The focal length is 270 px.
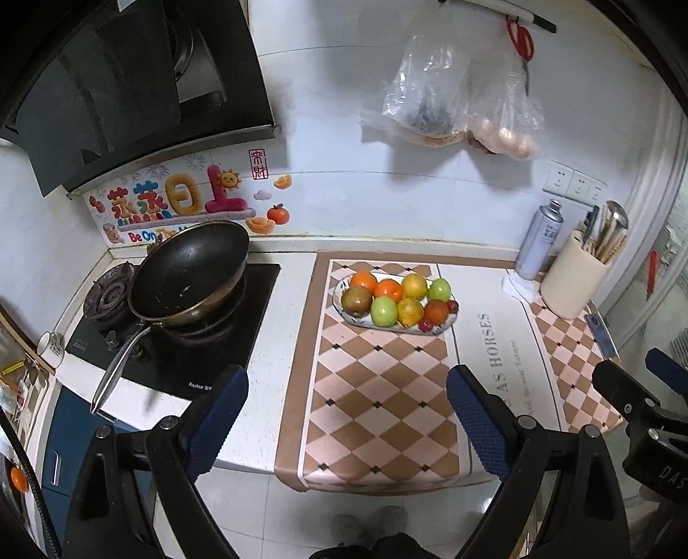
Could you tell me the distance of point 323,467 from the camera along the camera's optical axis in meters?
0.363

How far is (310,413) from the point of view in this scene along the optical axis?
16.95 inches

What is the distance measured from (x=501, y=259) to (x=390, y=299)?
0.448 metres

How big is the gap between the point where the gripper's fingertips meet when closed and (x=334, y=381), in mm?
369

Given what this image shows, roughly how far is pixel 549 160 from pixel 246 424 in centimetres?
91.3

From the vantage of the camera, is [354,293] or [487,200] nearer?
[354,293]

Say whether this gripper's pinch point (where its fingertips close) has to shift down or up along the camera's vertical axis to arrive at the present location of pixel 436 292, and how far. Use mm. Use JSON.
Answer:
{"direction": "up", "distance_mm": 33}

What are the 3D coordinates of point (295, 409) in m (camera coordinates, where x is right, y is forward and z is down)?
(-0.090, 0.436, 0.211)

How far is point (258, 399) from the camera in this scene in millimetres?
446

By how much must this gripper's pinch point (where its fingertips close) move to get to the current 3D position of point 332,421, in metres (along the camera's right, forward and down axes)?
(-0.023, 0.290, 0.190)

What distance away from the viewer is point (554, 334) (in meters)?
0.517

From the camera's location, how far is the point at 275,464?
0.363m

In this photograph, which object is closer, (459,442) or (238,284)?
(459,442)

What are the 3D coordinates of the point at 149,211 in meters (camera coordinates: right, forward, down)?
(-0.631, 0.649, -0.258)

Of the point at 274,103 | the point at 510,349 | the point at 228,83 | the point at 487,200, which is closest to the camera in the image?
the point at 228,83

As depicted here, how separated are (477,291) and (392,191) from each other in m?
0.334

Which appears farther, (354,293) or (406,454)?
(354,293)

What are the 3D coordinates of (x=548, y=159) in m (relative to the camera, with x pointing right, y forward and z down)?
(0.521, 0.463, -0.340)

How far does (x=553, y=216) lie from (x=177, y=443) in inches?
30.66

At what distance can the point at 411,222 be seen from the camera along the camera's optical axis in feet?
2.184

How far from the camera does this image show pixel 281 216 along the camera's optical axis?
0.674 metres

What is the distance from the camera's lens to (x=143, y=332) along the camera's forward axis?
0.375m

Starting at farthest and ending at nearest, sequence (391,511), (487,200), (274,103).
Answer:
(391,511) → (487,200) → (274,103)

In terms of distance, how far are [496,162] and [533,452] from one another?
656 mm

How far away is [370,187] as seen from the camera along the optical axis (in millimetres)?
600

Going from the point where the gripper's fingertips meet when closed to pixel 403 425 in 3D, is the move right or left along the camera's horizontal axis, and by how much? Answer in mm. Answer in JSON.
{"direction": "right", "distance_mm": 101}

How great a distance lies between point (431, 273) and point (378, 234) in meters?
0.178
